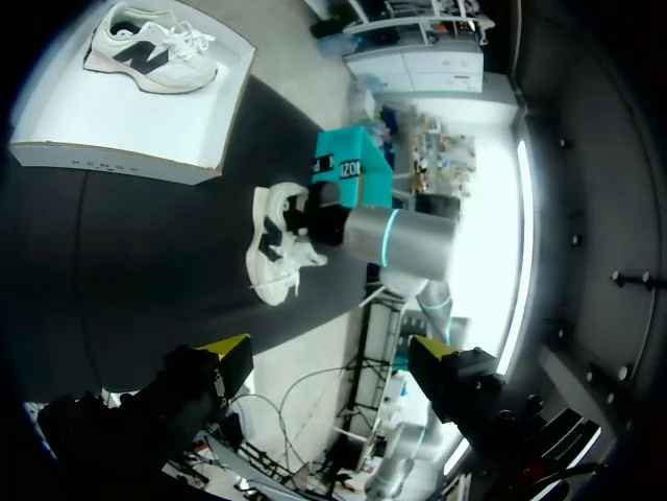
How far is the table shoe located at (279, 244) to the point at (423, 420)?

4.06 m.

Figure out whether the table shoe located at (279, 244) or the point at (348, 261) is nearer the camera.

The table shoe located at (279, 244).

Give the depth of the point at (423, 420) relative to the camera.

2.79 m.

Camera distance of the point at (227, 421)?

0.84 m.

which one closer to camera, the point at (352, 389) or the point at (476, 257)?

The point at (476, 257).

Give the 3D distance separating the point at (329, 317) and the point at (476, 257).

2.78 m.

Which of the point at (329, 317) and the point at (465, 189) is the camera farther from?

The point at (465, 189).

